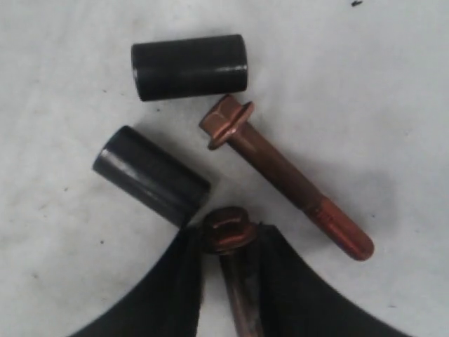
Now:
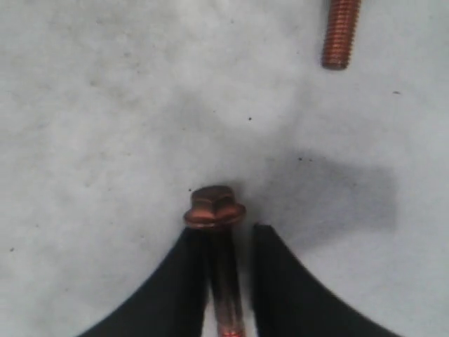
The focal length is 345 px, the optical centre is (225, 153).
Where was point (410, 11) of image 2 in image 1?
[392, 225]
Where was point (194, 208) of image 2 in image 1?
moved
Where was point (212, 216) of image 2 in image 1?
moved
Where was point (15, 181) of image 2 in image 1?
out of view
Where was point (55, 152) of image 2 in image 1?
out of view
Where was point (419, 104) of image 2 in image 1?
[412, 305]
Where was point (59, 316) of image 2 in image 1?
out of view
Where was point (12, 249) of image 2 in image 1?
out of view
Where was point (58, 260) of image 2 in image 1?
out of view
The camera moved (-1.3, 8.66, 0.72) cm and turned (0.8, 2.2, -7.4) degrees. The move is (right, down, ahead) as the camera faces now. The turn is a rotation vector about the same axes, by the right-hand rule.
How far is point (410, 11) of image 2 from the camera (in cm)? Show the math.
In image 1: (392, 225)
Lens distortion: small
Without the rotation = (392, 225) rotated by (-0.8, -2.2, 7.4) degrees = (366, 249)
Parallax in y = 249 - 11 = 238 px
Pixels from centre = 249 - 153 = 96 px
Depth = (focal length * move down - pixels from centre * move ahead) / parallax = (345 * 8.66 - 96 * 0.72) / 238 = (2987.7 - 69.12) / 238 = 2918.58 / 238 = 12.3 cm
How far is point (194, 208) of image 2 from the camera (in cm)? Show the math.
In image 1: it moved, so can't triangulate
Depth by eye: about 11.2 cm
